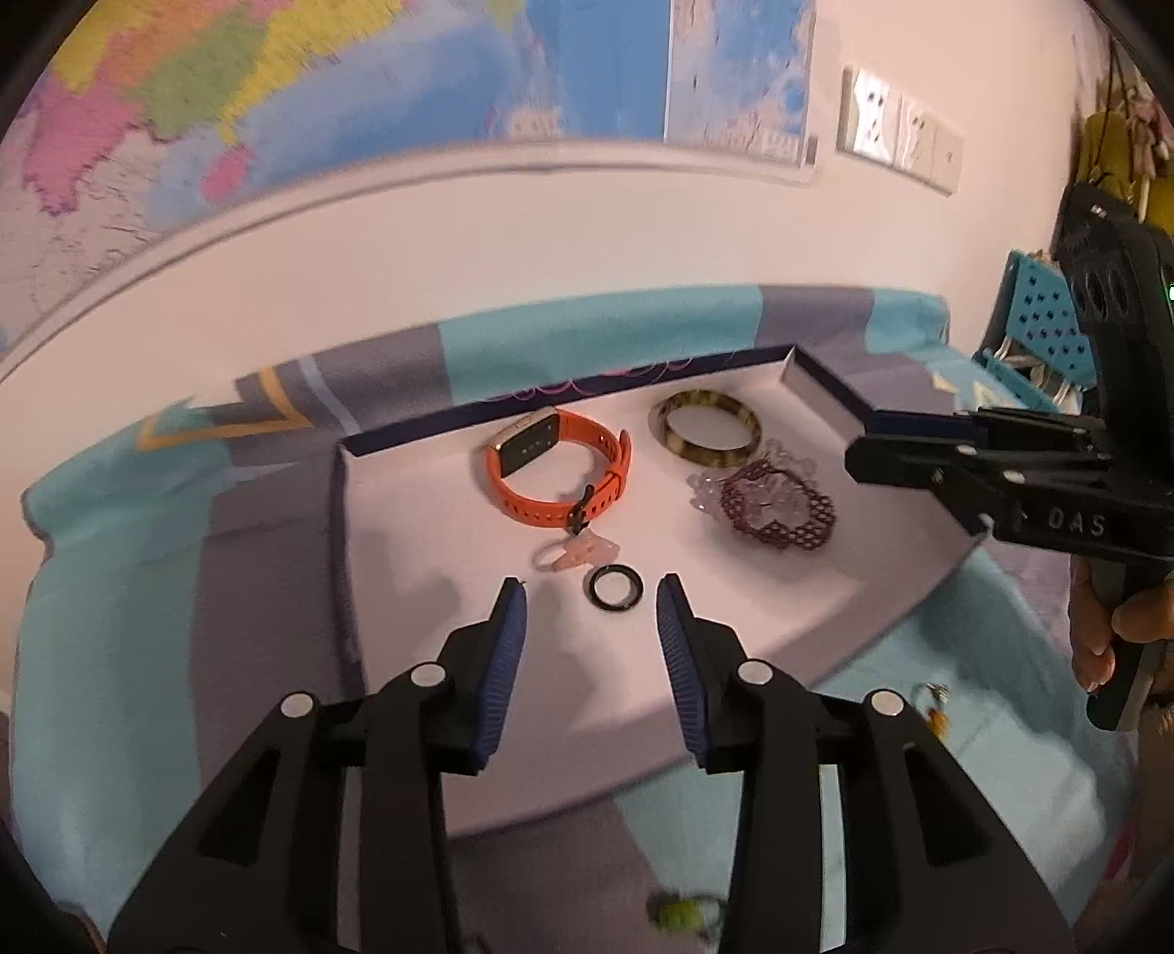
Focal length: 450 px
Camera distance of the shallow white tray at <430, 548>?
roughly 19.4 centimetres
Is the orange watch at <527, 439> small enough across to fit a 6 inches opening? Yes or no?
yes
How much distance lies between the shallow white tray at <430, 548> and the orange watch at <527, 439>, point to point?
roughly 7.2 centimetres
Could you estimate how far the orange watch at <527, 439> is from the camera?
roughly 22.2 centimetres
